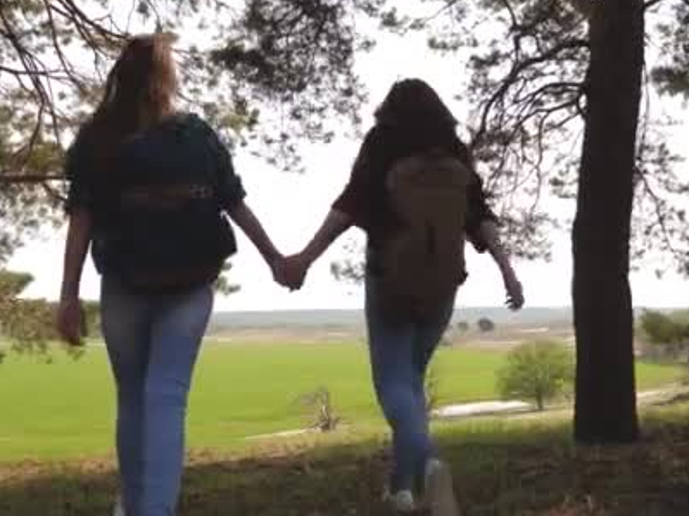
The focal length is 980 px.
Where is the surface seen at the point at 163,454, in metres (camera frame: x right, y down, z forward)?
(-0.51, 0.56, 2.77)

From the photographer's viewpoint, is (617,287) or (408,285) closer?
(408,285)

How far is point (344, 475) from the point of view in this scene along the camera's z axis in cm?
506

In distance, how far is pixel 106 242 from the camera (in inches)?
115

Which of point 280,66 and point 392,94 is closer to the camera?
point 392,94

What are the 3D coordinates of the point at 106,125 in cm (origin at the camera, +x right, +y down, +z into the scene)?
(-73, -41, 298)

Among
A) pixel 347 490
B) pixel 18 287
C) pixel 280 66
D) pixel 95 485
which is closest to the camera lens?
pixel 347 490

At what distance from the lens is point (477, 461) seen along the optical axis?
5211mm

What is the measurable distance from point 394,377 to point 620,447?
2.88 m

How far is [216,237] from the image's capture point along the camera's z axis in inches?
117

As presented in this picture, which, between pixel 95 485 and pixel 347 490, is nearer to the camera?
pixel 347 490

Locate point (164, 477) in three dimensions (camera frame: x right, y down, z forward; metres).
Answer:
(-0.50, 0.62, 2.74)

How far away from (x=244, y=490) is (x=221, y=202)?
214cm

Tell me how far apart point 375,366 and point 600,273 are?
10.7 feet

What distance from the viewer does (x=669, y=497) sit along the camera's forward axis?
12.1ft

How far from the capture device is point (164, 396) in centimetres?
283

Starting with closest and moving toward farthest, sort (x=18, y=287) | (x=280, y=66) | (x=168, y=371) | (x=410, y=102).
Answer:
(x=168, y=371)
(x=410, y=102)
(x=280, y=66)
(x=18, y=287)

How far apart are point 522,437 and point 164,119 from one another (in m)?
4.76

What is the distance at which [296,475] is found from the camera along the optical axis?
5.27 metres

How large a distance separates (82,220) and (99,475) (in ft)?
13.2

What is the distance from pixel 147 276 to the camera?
9.39ft

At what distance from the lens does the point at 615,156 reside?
20.7 ft

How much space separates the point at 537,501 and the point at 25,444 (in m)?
39.7
